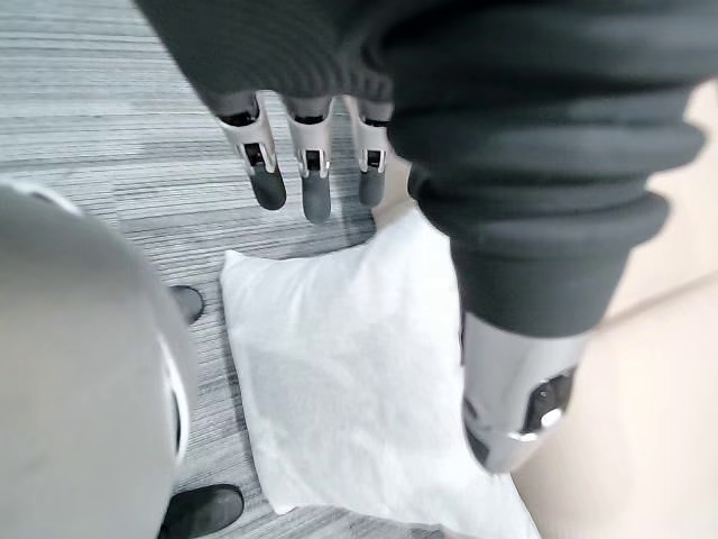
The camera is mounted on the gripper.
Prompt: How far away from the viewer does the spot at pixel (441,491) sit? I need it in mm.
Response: 336 mm.

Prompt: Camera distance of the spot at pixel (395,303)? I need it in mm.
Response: 347 mm.

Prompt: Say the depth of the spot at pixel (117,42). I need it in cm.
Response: 56.0 cm.

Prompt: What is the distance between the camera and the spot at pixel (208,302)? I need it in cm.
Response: 55.8 cm.

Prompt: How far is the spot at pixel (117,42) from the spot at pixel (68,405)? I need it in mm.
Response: 699 mm.

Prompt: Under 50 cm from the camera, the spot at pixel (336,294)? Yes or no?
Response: Yes.

